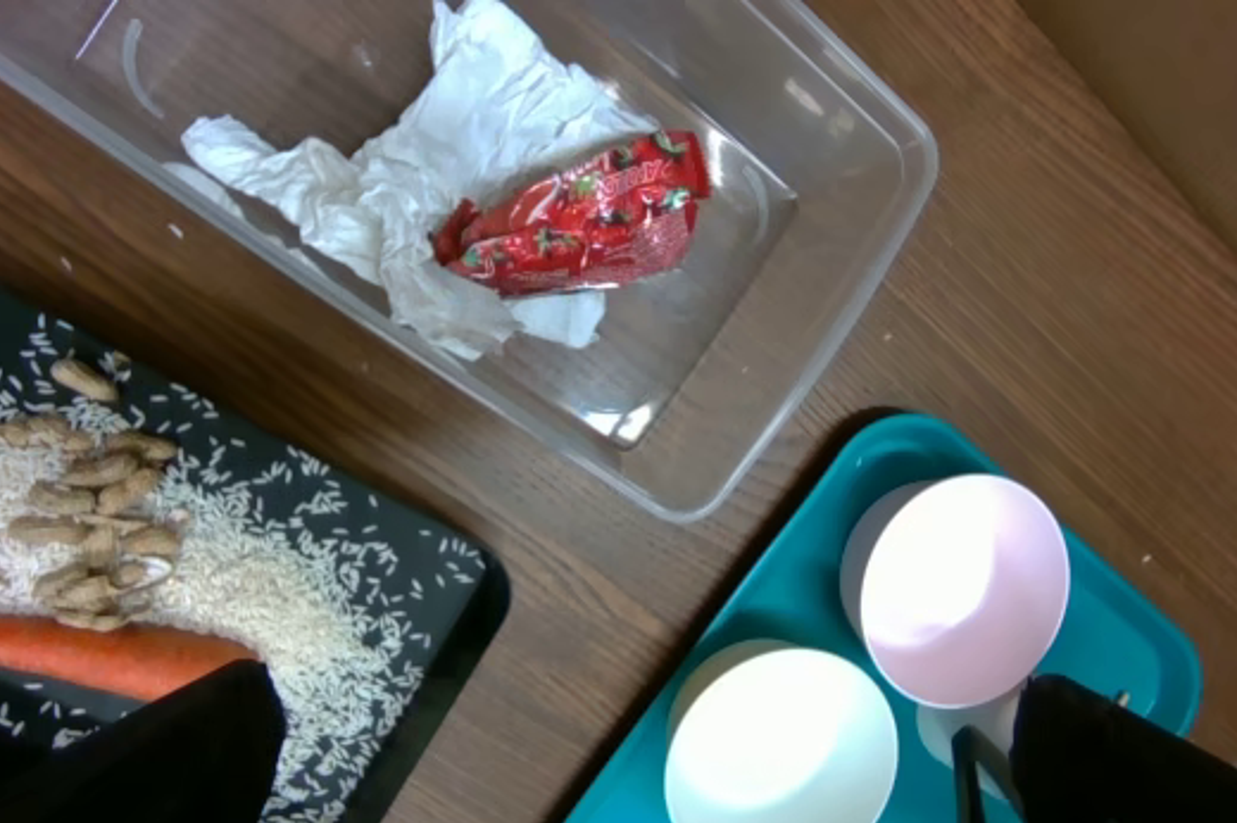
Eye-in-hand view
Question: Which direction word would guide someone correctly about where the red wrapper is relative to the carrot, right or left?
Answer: Right.

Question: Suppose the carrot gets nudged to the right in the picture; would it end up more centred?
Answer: Yes.

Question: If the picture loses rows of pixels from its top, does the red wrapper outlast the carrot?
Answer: No.

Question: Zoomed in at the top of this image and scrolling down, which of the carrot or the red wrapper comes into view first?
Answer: The red wrapper.

